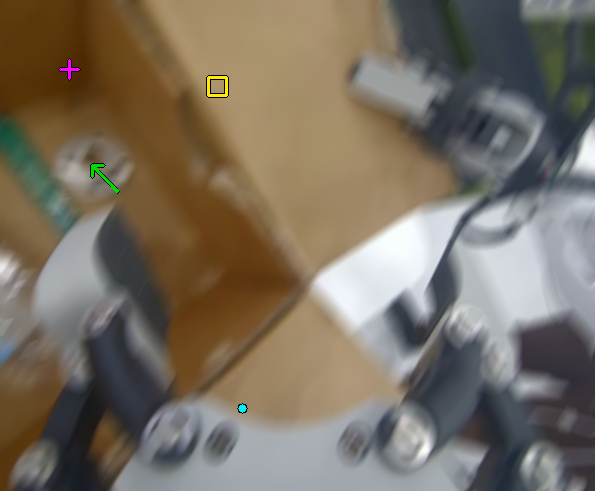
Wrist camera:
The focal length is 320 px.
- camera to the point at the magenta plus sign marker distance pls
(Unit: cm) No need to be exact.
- 24 cm or so.
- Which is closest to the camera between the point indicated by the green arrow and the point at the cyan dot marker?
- The nearer one is the point at the cyan dot marker.
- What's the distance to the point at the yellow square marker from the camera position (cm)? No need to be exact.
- I'd say 18 cm.
